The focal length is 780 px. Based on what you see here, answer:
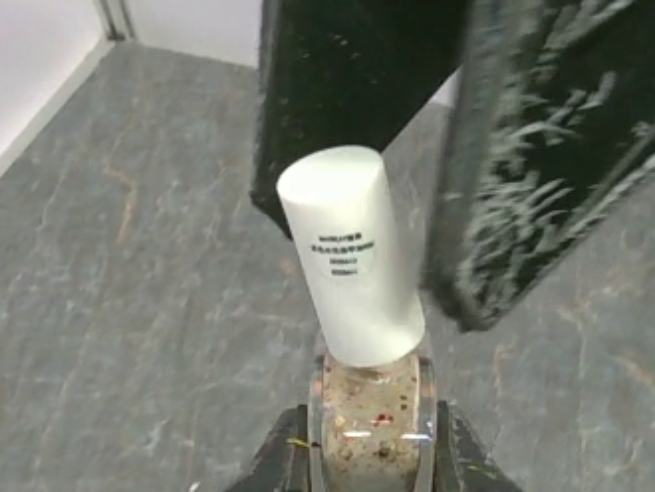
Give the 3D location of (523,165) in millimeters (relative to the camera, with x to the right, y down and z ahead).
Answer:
(25, -10, 99)

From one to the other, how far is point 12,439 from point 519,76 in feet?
2.100

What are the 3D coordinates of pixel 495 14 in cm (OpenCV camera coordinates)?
(1.9, -2.6, 9.1)

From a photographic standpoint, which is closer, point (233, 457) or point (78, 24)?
point (233, 457)

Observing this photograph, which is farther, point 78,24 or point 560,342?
point 78,24

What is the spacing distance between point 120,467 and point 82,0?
606 mm

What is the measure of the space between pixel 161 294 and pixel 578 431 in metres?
0.391

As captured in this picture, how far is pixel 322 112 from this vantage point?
139mm

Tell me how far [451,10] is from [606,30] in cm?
5.4

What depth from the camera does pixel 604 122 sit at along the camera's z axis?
10.3 centimetres

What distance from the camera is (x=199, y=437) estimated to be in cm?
62.9

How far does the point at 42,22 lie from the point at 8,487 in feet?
1.782

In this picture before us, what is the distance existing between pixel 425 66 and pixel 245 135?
735 millimetres

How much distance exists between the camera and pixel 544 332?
0.672 m

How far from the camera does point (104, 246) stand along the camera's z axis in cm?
77.5

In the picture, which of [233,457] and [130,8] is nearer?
[233,457]

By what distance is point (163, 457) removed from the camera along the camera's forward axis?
0.620m

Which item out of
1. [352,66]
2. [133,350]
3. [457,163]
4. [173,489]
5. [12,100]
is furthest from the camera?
[12,100]

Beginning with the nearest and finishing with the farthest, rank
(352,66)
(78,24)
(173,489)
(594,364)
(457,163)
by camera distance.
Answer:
(457,163)
(352,66)
(173,489)
(594,364)
(78,24)

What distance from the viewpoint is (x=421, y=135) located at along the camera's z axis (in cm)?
84.3

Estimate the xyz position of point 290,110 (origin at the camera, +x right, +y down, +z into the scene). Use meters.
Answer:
(-0.006, -0.023, 0.135)

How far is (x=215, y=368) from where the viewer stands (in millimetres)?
672

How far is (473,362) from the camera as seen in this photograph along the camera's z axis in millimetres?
657
